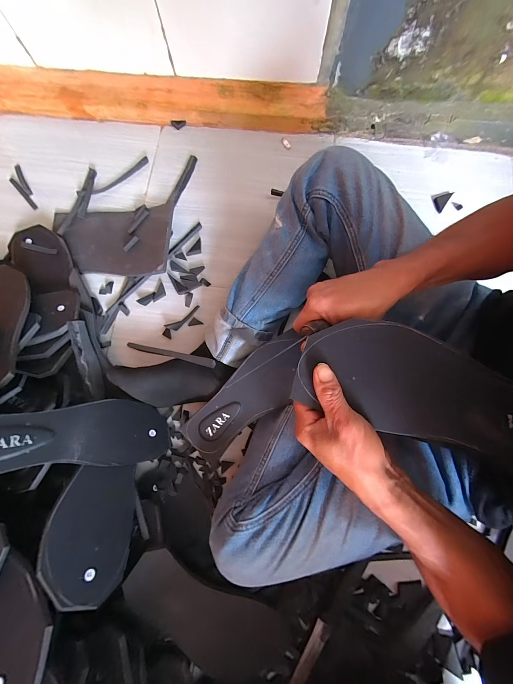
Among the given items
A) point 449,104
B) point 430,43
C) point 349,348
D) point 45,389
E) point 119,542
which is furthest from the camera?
point 449,104

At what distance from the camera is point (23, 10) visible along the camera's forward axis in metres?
0.497

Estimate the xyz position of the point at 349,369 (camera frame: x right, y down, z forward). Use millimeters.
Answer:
(89, 27, 261)

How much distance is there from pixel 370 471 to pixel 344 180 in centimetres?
36.6

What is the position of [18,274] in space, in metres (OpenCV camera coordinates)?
(-0.438, -0.125, 0.497)

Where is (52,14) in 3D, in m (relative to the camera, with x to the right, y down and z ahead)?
(-0.378, -0.607, 0.499)

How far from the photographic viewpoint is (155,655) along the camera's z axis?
37.6 centimetres

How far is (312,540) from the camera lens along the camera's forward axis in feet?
1.095

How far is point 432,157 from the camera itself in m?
0.597

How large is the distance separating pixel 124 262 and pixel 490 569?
654 millimetres

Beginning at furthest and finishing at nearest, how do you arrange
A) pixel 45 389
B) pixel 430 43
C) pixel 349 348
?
pixel 430 43 → pixel 45 389 → pixel 349 348

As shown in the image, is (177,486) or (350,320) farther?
(177,486)

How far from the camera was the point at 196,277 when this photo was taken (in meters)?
0.546

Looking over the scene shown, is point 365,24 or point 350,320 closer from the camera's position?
point 350,320

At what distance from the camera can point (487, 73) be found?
1.715 feet

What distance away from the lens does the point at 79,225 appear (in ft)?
1.828

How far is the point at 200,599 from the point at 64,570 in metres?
0.189

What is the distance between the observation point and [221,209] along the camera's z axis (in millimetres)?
584

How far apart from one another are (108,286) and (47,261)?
0.121m

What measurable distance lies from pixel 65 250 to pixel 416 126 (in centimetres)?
78.7

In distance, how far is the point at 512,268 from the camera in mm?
301

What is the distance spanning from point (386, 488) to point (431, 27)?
2.425 ft

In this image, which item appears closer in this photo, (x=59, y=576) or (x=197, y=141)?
(x=59, y=576)
